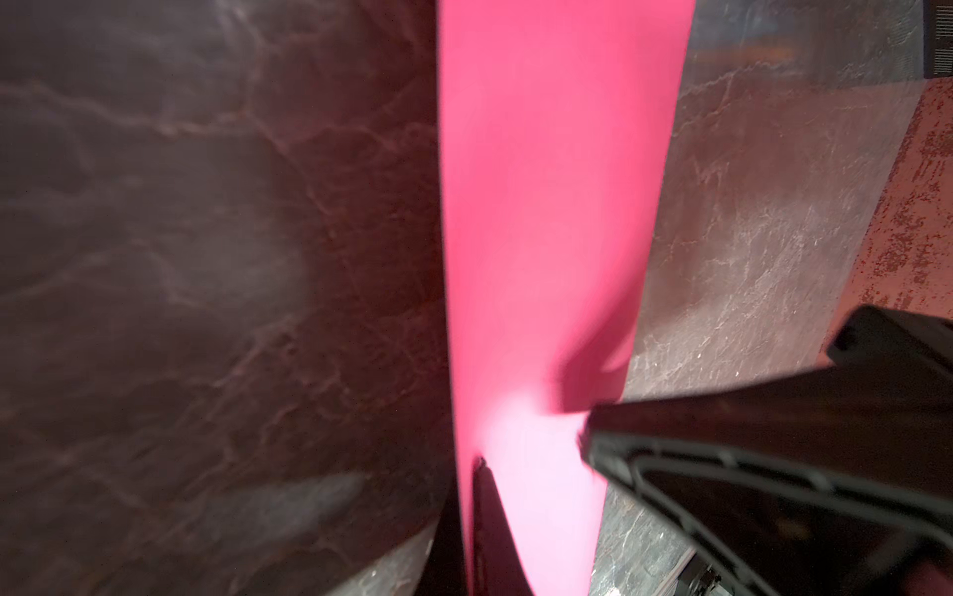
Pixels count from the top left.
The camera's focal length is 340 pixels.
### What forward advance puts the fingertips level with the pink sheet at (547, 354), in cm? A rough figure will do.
2 cm

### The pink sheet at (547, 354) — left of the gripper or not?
Nope

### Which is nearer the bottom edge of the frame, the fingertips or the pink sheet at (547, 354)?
The fingertips

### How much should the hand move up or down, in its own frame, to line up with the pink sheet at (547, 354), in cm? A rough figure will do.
Up 3 cm

